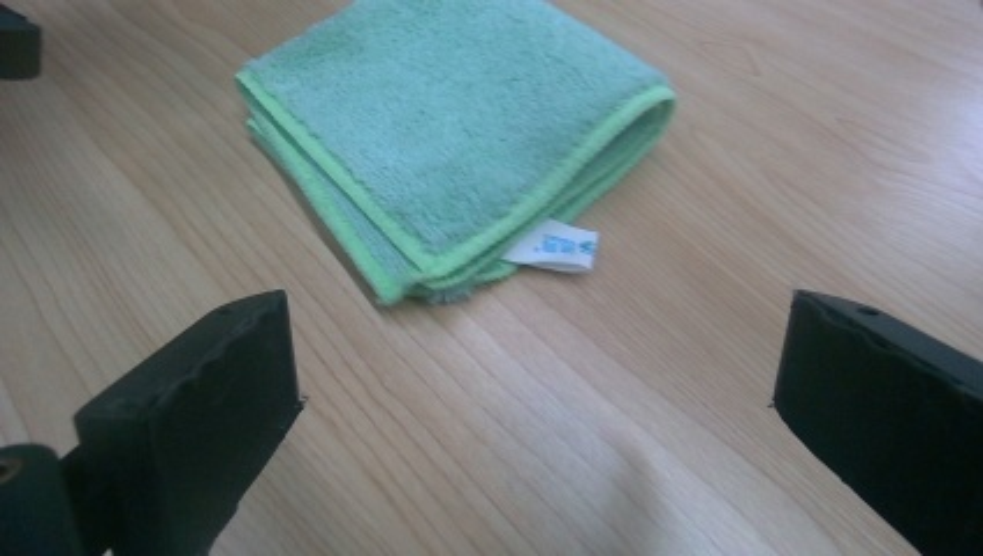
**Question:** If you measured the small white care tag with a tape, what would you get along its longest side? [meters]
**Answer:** 0.026

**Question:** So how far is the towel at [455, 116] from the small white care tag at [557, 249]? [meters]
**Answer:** 0.061

